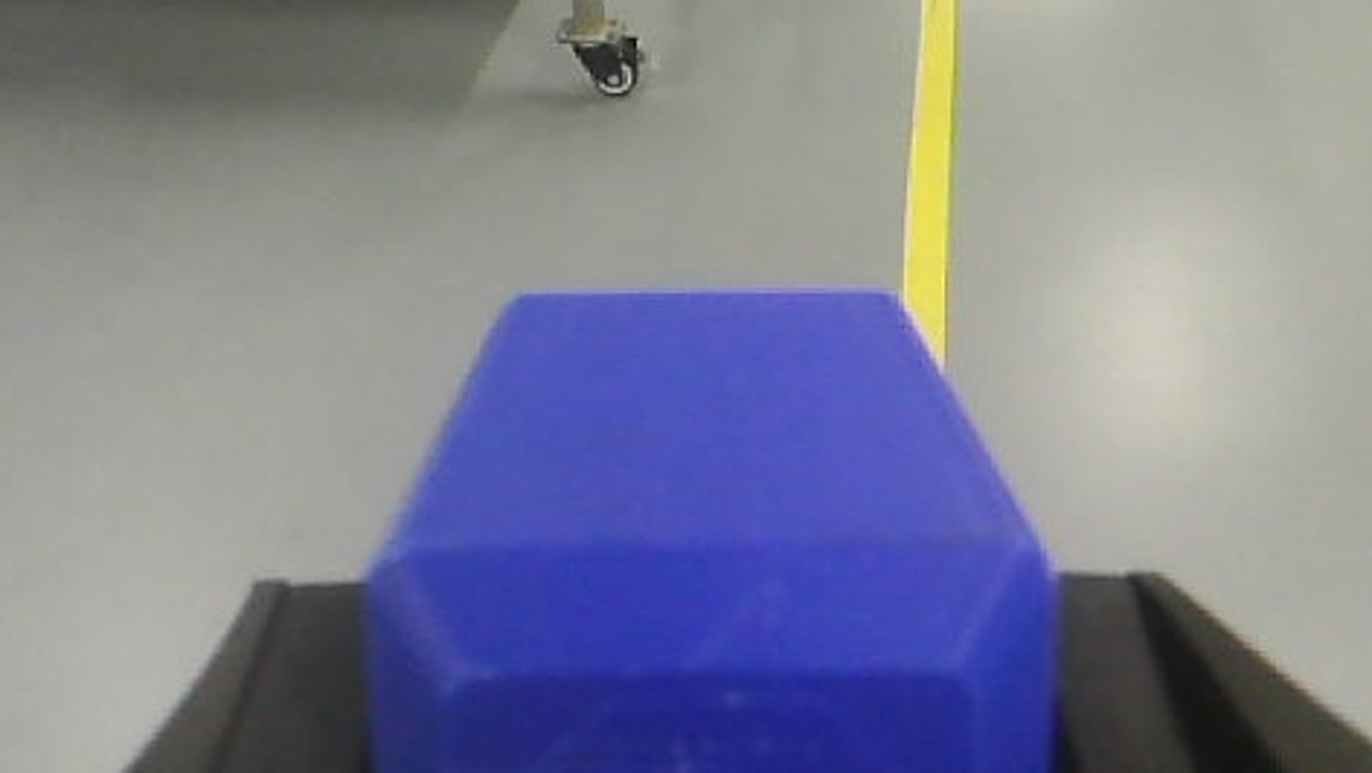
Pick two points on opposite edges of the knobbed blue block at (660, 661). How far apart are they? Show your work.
Actual size ≈ 4.3 cm
Opposite edges: (370, 661), (1050, 661)
Size in pixels = 1050 − 370 = 680 px
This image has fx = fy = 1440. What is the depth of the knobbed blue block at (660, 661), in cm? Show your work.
Distance = focal length × actual size / size in pixels = 1440 × 4.3 / 680 = 9.1 cm
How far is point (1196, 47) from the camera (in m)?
2.25
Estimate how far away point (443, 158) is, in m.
2.05
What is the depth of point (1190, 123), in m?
2.07
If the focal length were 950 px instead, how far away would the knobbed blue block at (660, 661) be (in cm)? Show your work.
Distance = focal length × actual size / size in pixels = 950 × 4.3 / 680 = 6.0 cm
